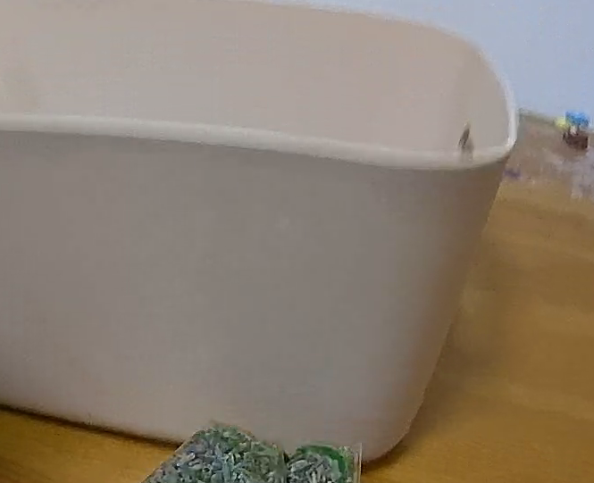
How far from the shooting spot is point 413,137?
327 mm

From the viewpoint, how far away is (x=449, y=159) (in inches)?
5.83

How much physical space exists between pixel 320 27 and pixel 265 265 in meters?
0.200

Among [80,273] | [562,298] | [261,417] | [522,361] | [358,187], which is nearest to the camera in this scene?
[358,187]

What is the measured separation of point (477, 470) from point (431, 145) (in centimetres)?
15.8

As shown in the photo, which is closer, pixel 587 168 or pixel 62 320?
pixel 62 320

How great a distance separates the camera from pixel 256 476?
128mm

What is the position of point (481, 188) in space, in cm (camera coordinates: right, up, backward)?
(4.5, 1.4, -15.8)

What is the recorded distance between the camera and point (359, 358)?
0.583 feet

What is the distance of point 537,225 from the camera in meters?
0.405

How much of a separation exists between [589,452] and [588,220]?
0.229 metres

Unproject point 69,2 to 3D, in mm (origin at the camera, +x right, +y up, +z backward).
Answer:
(-118, 137, -336)

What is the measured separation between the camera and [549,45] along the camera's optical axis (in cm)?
59.4

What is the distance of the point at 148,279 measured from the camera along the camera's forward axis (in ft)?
0.557

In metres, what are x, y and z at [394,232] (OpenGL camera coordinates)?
(0.023, 0.003, -0.155)

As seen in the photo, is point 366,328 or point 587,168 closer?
point 366,328

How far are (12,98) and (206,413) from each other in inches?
10.10

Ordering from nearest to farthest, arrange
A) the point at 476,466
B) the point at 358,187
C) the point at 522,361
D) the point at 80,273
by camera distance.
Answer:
the point at 358,187 < the point at 80,273 < the point at 476,466 < the point at 522,361

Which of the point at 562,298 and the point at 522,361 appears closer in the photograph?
the point at 522,361

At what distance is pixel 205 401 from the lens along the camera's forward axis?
0.193 meters

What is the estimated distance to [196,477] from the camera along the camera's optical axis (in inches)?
4.97

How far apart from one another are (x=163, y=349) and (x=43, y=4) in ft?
0.809

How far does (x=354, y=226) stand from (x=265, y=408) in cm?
6.8
